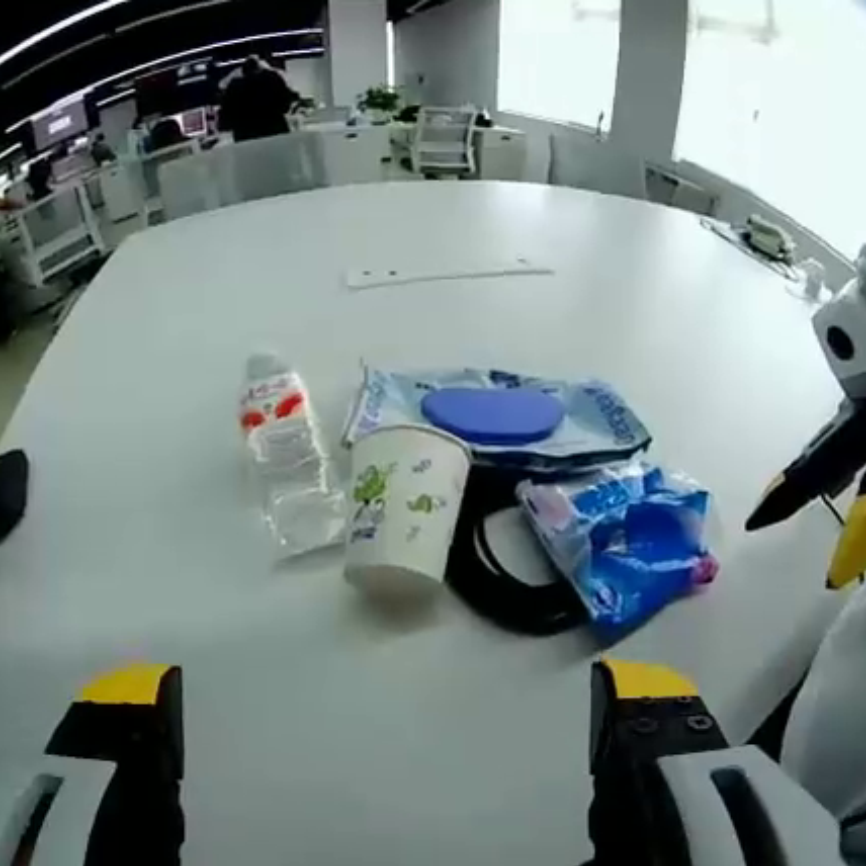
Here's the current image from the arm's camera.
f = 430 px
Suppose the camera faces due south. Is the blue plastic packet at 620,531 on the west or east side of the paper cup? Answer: West
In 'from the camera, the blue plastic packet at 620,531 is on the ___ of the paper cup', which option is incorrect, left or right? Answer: Left
